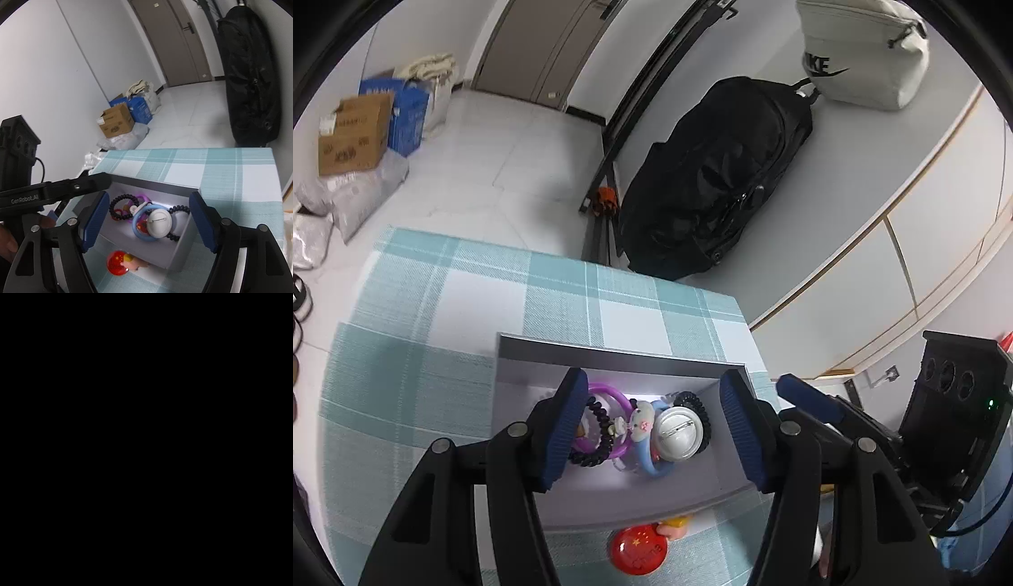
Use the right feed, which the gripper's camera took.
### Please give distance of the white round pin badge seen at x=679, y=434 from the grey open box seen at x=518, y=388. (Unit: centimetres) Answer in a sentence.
The distance of the white round pin badge seen at x=679, y=434 from the grey open box seen at x=518, y=388 is about 11.9 cm.

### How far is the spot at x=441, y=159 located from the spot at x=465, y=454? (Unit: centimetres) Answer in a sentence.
The spot at x=465, y=454 lies at a distance from the spot at x=441, y=159 of about 128.3 cm.

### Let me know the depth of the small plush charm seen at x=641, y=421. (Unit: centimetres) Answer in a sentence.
Relative to the camera, the small plush charm seen at x=641, y=421 sits at a depth of 16.5 cm.

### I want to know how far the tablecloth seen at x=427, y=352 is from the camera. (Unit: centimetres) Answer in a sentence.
In camera coordinates, the tablecloth seen at x=427, y=352 has a depth of 14.2 cm.

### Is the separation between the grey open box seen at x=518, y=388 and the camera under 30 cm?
Yep.

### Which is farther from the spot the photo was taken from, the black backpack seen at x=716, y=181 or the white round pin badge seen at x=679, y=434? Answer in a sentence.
Comparing how far the black backpack seen at x=716, y=181 and the white round pin badge seen at x=679, y=434 are from the camera, the farther is the black backpack.

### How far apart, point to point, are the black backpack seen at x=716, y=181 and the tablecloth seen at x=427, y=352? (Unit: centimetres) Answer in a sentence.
Between the black backpack seen at x=716, y=181 and the tablecloth seen at x=427, y=352, the distance is 41.6 cm.

